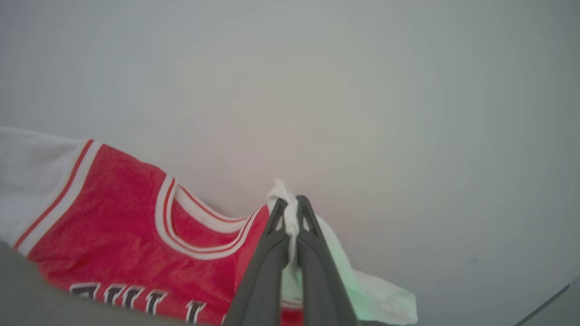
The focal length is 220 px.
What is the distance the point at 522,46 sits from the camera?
0.151 metres

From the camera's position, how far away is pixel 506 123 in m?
0.186

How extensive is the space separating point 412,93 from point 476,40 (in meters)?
0.058

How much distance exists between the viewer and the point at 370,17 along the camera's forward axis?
6.90 inches

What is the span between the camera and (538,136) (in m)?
0.180

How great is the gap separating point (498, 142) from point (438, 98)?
76 millimetres

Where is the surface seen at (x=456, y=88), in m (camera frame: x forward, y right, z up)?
(0.183, 0.139, 0.077)

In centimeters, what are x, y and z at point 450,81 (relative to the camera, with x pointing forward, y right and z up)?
(18.1, 13.2, 8.2)

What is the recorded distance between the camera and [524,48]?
0.151 metres

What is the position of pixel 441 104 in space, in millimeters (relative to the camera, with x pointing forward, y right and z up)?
(199, 136, 69)

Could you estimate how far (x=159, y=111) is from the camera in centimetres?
34.4

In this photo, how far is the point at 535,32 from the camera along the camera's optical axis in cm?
14.4

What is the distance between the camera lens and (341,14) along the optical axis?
182 mm

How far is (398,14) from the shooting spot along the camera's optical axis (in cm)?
16.8
